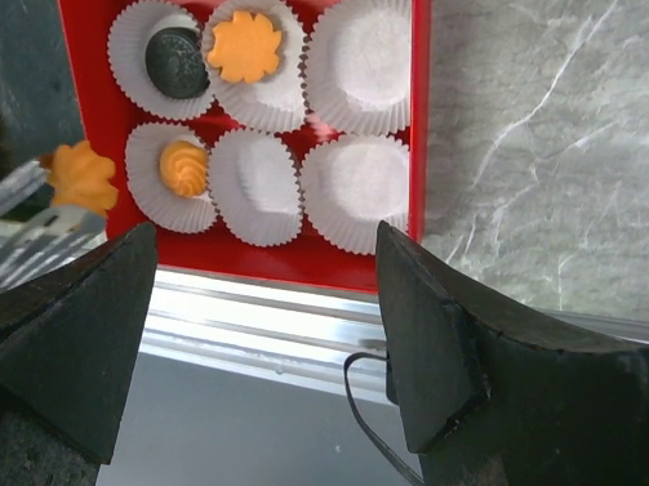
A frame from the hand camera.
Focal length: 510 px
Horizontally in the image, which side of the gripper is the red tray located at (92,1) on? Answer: left
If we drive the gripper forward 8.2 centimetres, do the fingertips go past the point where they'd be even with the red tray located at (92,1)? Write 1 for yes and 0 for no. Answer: 0
